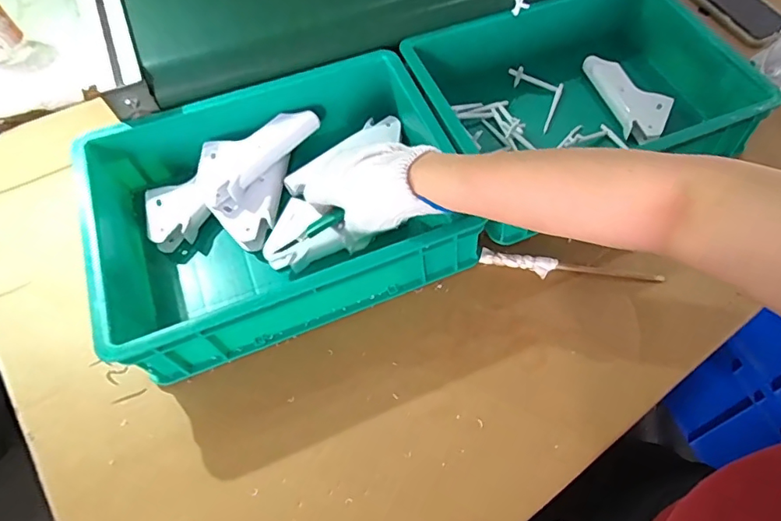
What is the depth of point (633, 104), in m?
0.626
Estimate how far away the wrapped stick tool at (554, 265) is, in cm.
52.7
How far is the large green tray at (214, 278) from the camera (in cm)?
52.5
